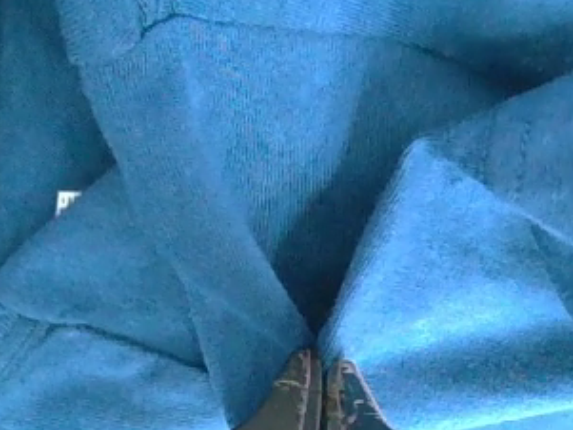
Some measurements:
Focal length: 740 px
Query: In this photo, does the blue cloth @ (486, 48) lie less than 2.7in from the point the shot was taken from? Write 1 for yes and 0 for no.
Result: 0
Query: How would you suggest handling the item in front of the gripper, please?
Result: Pinch a raised fold gently and lift slowly so it doesn't snag or stretch.
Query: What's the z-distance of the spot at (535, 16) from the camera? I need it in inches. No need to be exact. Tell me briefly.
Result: 5in from the camera.
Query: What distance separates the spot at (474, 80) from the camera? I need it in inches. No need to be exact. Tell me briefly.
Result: Maybe 6in.
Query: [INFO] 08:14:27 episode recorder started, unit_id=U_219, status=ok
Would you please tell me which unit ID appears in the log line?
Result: The unit ID in the log line is U_219.
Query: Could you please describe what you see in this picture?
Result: Soft blue fabric with visible seams and folds fills almost the whole view. The tips of a dark, worn gripper reach in from the bottom edge, close to a fold. A small white patch with dark markings shows on the left.
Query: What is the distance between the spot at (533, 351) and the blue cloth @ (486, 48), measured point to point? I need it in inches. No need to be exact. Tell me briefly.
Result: roughly 3in
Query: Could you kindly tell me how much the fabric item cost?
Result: I can't tell from the photo.
